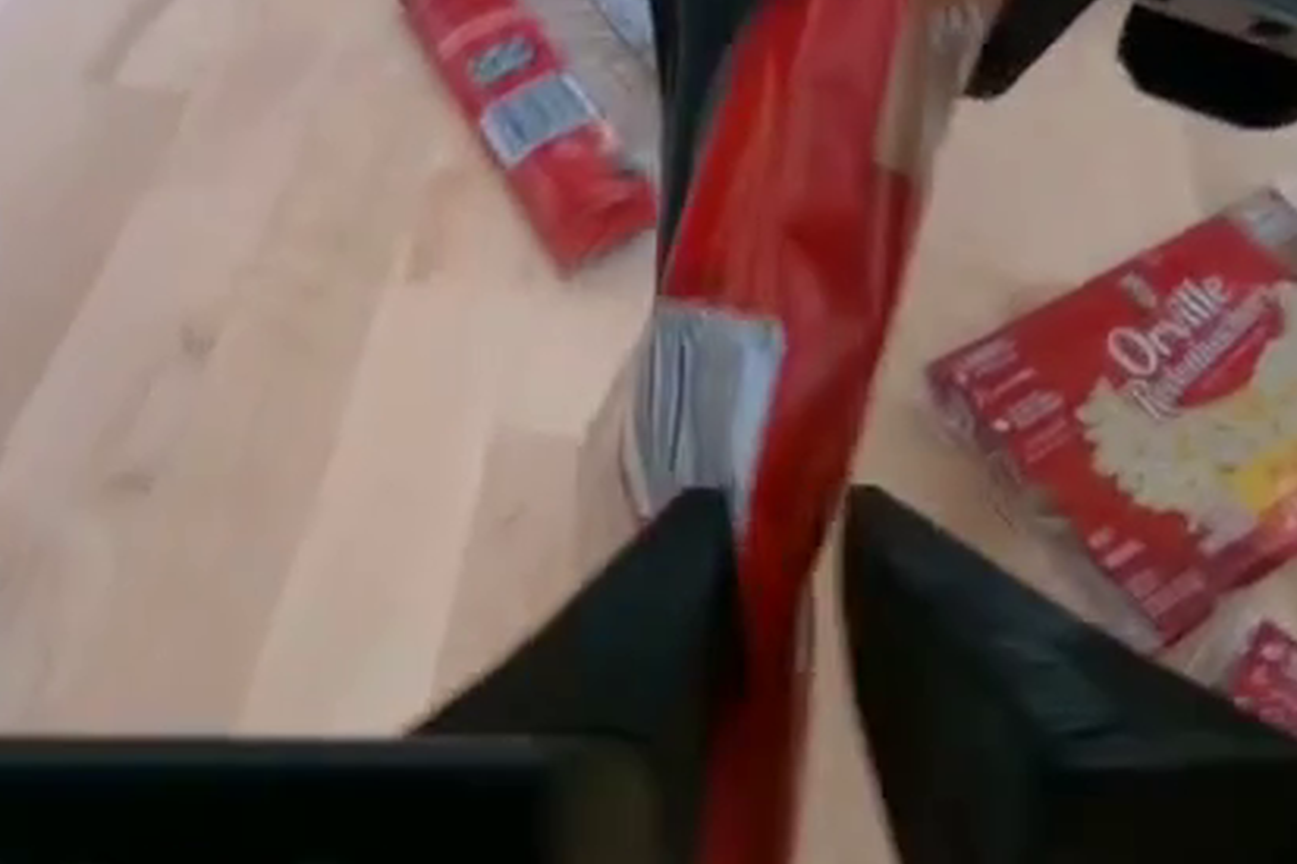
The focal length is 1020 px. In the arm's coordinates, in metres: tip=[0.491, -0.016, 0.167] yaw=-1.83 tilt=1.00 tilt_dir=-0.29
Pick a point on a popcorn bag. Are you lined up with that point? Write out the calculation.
Popcorn bag: pixel (739, 394)
Where the gripper would land if lowered vertically: (783, 545)
Error right in the image ≈ -0.006 m
Error up in the image ≈ 0.007 m
Image right, in the arm's axes = (cos(yaw), sin(yaw)) = (cos(-1.83), sin(-1.83)) = (-0.256, -0.967)
Image up, in the arm's axes = (-sin(yaw), cos(yaw)) = (0.967, -0.256)
Move = error right · image right + error up · image up = -0.006 · (-0.256, -0.967) + 0.007 · (0.967, -0.256) = (0.008, 0.004) m
Target = tip + move = (0.491, -0.016) + (0.008, 0.004) = (0.499, -0.012) m
Distance to move = √(0.008² + 0.004²) = 0.009 m
Lined up (within 0.02 m)? 0.009 < 0.02, so yes
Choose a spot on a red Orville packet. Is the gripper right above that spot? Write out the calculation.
Red Orville packet: pixel (1235, 384)
Where the gripper would land if lowered vertically: (783, 545)
Error right in the image ≈ 0.165 m
Error up in the image ≈ 0.133 m
Image right, in the arm's axes = (cos(yaw), sin(yaw)) = (cos(-1.83), sin(-1.83)) = (-0.256, -0.967)
Image up, in the arm's axes = (-sin(yaw), cos(yaw)) = (0.967, -0.256)
Move = error right · image right + error up · image up = 0.165 · (-0.256, -0.967) + 0.133 · (0.967, -0.256) = (0.086, -0.194) m
Target = tip + move = (0.491, -0.016) + (0.086, -0.194) = (0.577, -0.210) m
Distance to move = √(0.086² + (-0.194)²) = 0.212 m
Lined up (within 0.02 m)? 0.212 ≥ 0.02, so no
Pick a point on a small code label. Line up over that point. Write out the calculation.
Small code label: pixel (544, 108)
Where the gripper would land if lowered vertically: (783, 545)
Error right in the image ≈ -0.055 m
Error up in the image ≈ 0.240 m
Image right, in the arm's axes = (cos(yaw), sin(yaw)) = (cos(-1.83), sin(-1.83)) = (-0.256, -0.967)
Image up, in the arm's axes = (-sin(yaw), cos(yaw)) = (0.967, -0.256)
Move = error right · image right + error up · image up = -0.055 · (-0.256, -0.967) + 0.240 · (0.967, -0.256) = (0.246, -0.008) m
Target = tip + move = (0.491, -0.016) + (0.246, -0.008) = (0.737, -0.024) m
Distance to move = √(0.246² + (-0.008)²) = 0.246 m
Lined up already (within 0.02 m)? 0.246 ≥ 0.02, so no
